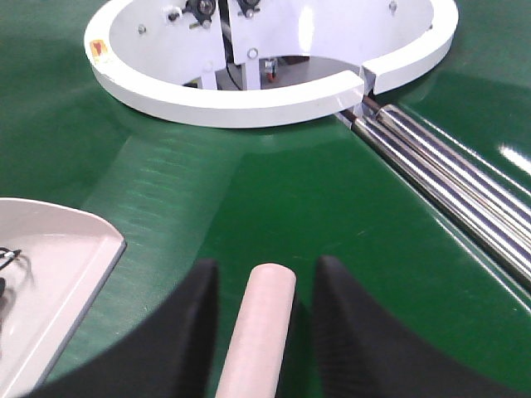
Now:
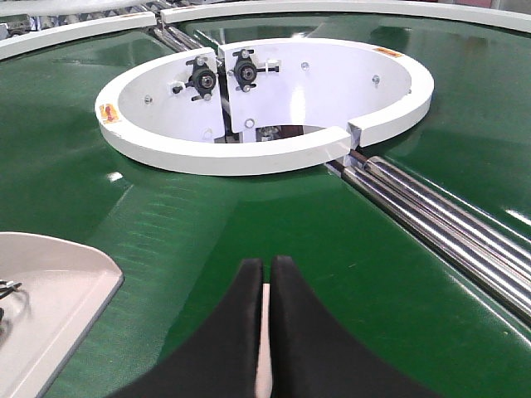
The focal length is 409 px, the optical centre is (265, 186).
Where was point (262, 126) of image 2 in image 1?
[266, 56]
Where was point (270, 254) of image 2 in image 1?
[277, 221]
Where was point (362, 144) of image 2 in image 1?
[376, 91]
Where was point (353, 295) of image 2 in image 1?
[360, 266]
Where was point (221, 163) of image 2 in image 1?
[223, 114]
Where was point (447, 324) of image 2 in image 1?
[456, 299]
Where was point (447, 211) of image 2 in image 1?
[464, 171]
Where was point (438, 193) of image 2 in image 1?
[455, 150]
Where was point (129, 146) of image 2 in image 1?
[124, 92]
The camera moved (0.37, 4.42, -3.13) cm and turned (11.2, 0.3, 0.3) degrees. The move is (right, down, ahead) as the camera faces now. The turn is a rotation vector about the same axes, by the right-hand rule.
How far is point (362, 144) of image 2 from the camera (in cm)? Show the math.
In image 1: (376, 91)
Lens distortion: small
With the camera's turn undone = (376, 91) rotated by (-11.2, -0.3, -0.3) degrees = (371, 172)
Parallax in y = 172 - 144 = 28 px
Pixels from centre = 172 - 186 = -14 px
Depth = (focal length * move down - pixels from centre * move ahead) / parallax = (409 * 4.42 - (-14) * (-3.13)) / 28 = (1807.78 - 43.82) / 28 = 1763.96 / 28 = 63.0 cm
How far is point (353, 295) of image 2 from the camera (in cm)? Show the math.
In image 1: (360, 266)
Lens distortion: small
With the camera's turn undone = (360, 266) rotated by (-11.2, -0.3, -0.3) degrees = (364, 353)
Parallax in y = 353 - 295 = 58 px
Pixels from centre = 353 - 186 = 167 px
Depth = (focal length * move down - pixels from centre * move ahead) / parallax = (409 * 4.42 - 167 * (-3.13)) / 58 = (1807.78 - (-522.71)) / 58 = 2330.49 / 58 = 40.2 cm
